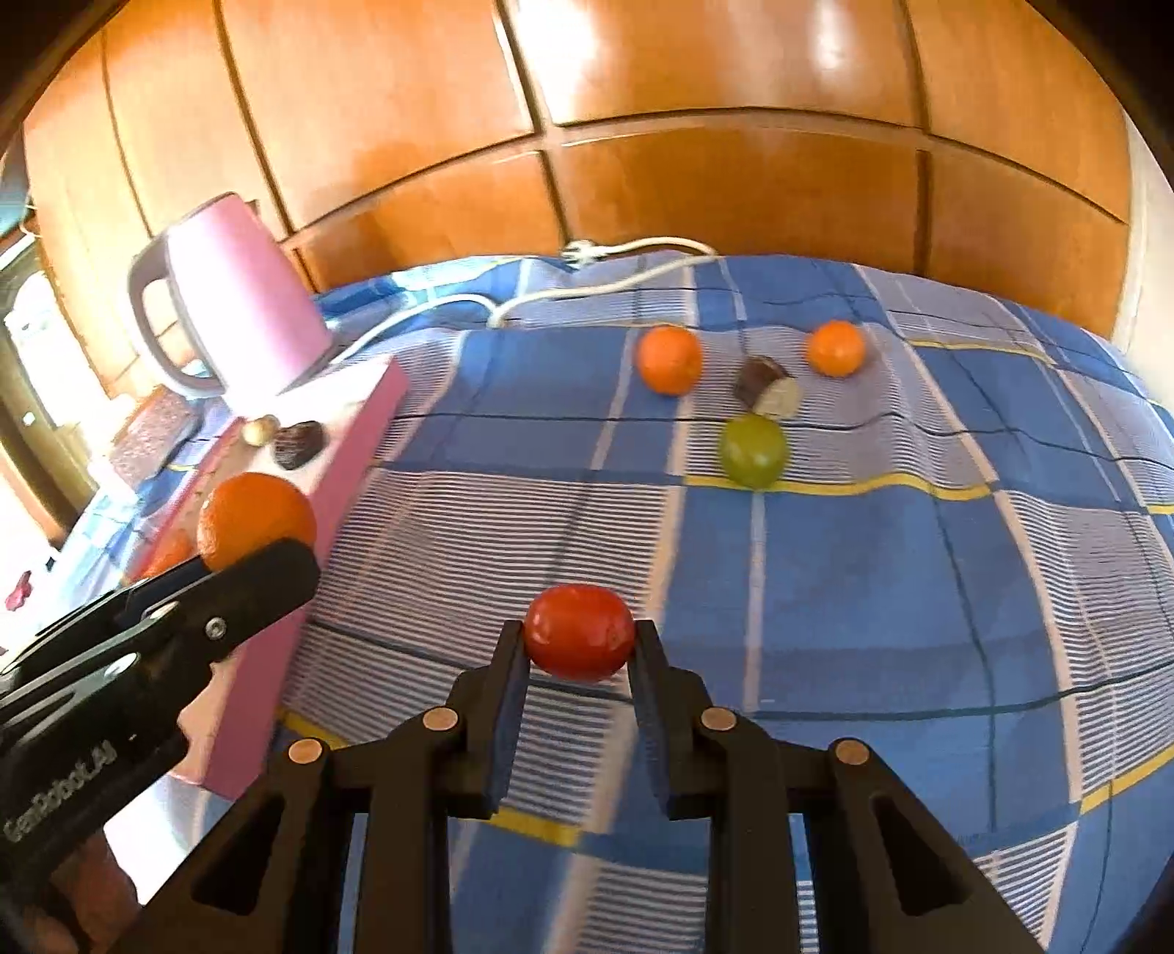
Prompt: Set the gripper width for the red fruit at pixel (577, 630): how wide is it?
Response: 2.8cm

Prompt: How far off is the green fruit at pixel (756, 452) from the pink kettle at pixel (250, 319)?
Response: 44.5cm

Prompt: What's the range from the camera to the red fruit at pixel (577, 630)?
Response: 10.6cm

